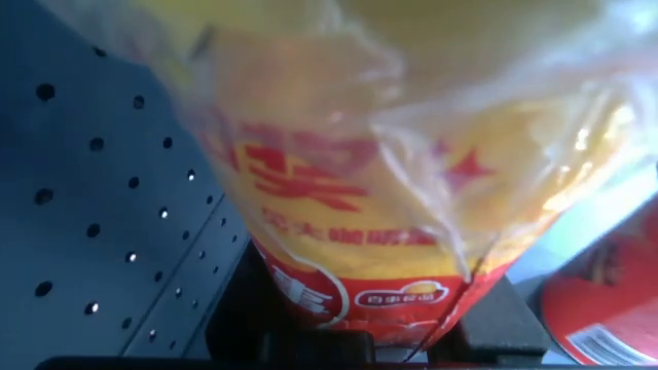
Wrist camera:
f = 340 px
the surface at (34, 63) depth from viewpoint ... 10 cm
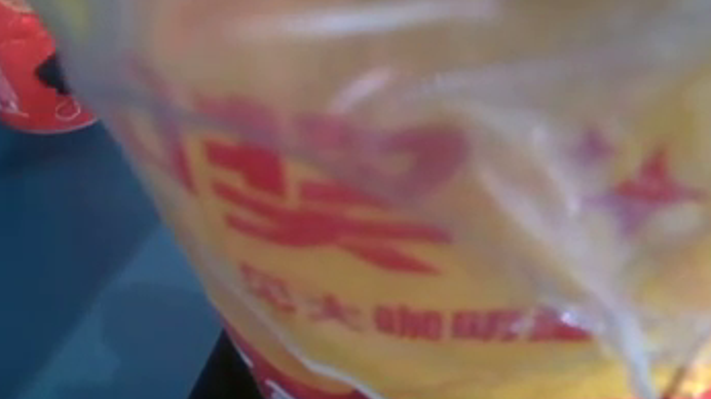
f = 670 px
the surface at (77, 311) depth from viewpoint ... 25 cm
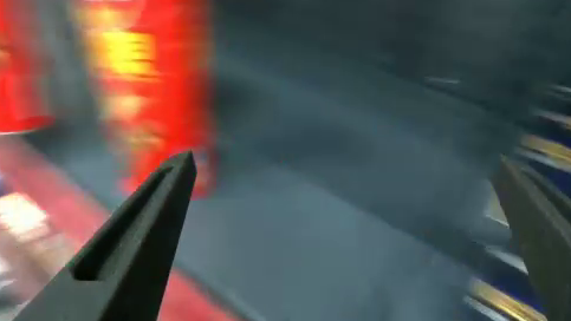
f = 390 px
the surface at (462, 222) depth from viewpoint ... 33 cm
